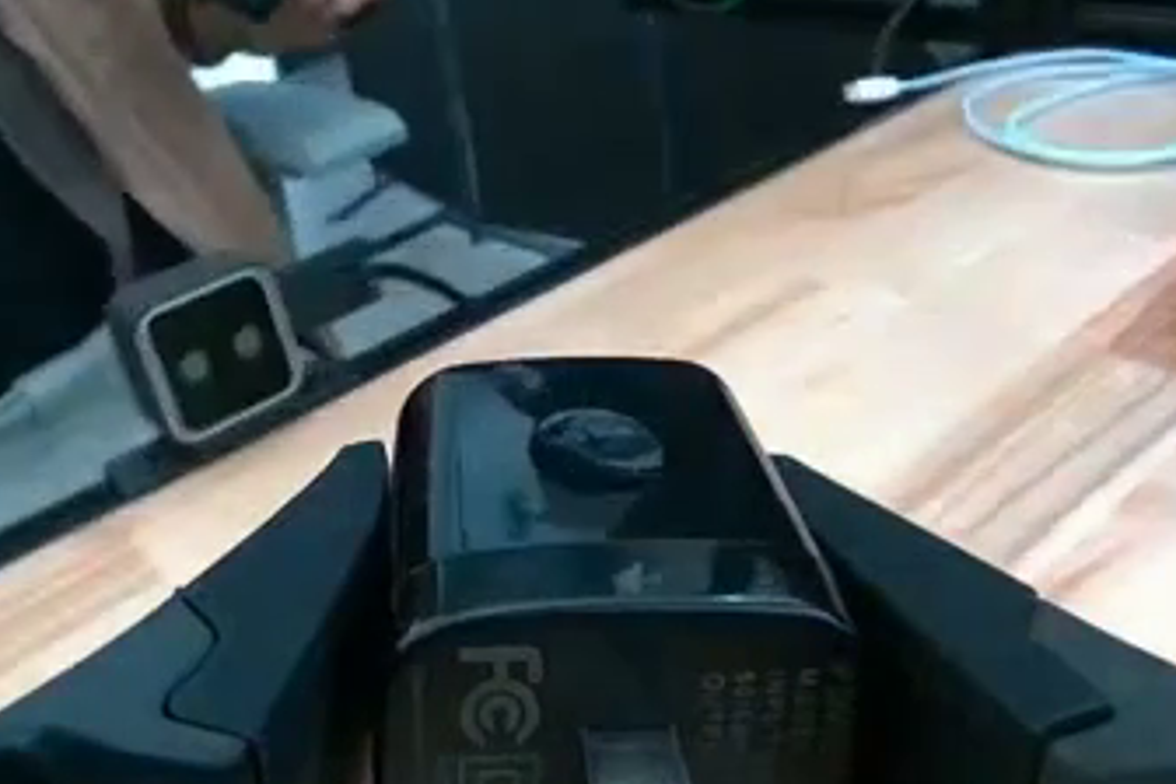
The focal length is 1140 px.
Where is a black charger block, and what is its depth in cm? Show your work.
Location: (586, 607)
Endpoints: (397, 652), (855, 652)
Apparent size = 855 - 397 = 458 px
Real size ≈ 2.8 cm
Depth = focal length × real size / apparent size = 1140 × 2.8 / 458 = 7.0 cm
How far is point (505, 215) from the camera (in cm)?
251.1
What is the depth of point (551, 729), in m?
0.070
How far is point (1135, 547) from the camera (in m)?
0.248
